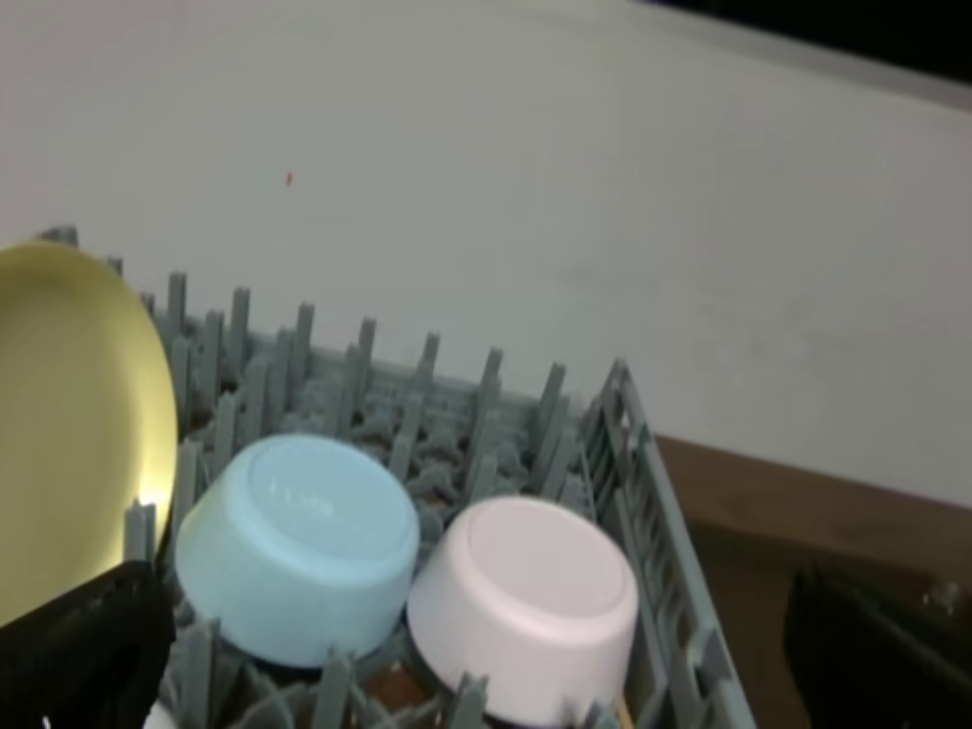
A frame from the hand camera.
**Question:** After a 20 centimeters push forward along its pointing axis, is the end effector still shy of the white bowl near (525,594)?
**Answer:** no

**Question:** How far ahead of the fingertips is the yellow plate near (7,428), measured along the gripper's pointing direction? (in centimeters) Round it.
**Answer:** 17

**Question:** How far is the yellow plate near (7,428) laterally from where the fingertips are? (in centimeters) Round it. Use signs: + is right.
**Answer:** -20

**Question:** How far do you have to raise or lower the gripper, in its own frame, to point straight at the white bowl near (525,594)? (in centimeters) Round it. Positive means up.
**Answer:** -15

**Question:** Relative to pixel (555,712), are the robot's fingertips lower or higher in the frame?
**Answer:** higher

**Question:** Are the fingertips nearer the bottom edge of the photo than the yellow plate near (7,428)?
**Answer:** yes

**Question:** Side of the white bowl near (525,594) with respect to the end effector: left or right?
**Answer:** right

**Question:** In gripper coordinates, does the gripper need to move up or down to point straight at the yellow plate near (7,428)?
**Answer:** down

